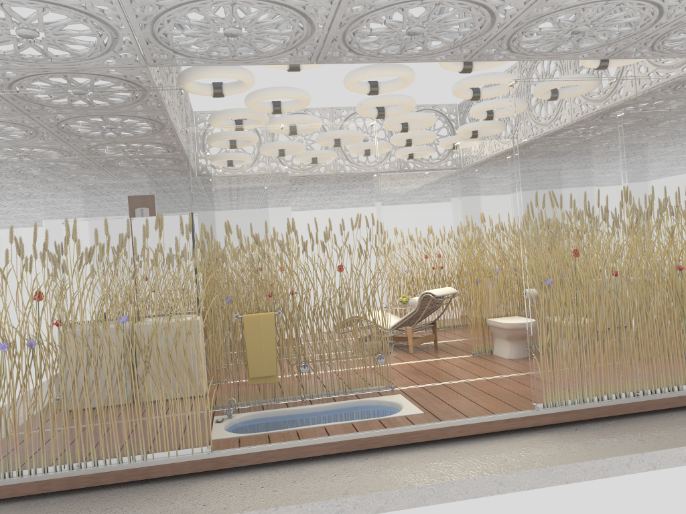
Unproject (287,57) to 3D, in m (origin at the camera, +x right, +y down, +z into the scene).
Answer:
(-0.40, -1.44, 4.29)

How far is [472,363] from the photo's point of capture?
22.3ft

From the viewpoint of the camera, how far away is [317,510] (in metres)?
3.65

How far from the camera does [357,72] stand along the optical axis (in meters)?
5.64

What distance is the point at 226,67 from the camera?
525cm

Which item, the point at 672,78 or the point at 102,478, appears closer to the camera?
the point at 102,478

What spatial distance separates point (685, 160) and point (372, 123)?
2.72 meters

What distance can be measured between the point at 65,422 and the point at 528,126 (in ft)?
13.2

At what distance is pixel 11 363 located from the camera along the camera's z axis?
3.97 m

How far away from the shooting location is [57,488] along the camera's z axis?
4.03 m

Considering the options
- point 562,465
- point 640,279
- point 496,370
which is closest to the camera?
point 562,465

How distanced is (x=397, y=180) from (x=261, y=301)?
474 centimetres

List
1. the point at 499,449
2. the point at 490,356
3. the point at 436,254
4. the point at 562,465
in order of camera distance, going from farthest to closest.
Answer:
the point at 436,254 > the point at 490,356 > the point at 499,449 > the point at 562,465

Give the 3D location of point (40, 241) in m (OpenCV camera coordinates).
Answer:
(-2.04, -0.11, 4.01)

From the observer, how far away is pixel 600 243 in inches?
187

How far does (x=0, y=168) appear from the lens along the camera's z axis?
397cm

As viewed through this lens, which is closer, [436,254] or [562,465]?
[562,465]

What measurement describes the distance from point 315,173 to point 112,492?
315 centimetres

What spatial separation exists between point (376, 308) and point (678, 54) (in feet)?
11.1

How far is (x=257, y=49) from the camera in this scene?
4.10 metres

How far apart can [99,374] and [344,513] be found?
1893 mm

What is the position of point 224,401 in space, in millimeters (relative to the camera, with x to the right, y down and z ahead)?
(-1083, 1328, 5440)

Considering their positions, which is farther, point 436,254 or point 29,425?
point 436,254
